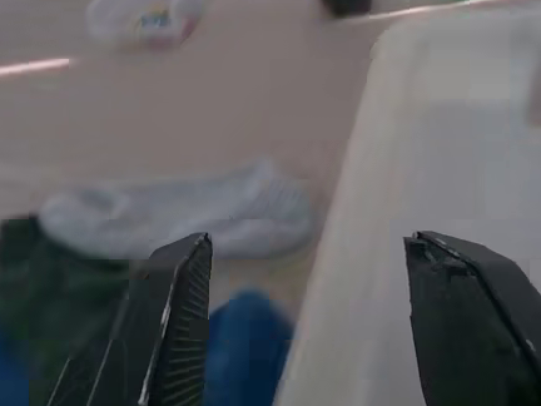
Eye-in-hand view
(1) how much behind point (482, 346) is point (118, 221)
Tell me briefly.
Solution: About 0.259 meters further away.
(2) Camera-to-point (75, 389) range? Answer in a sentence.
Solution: I'd estimate 0.061 meters.
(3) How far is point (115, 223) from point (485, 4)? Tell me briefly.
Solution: Around 0.405 meters.
